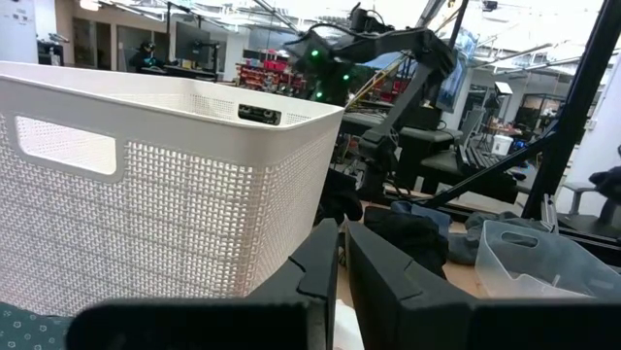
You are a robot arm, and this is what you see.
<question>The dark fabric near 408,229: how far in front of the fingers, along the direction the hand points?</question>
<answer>approximately 34.1 cm</answer>
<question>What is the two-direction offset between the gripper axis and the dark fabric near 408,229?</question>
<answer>right 13.9 cm / down 19.1 cm</answer>
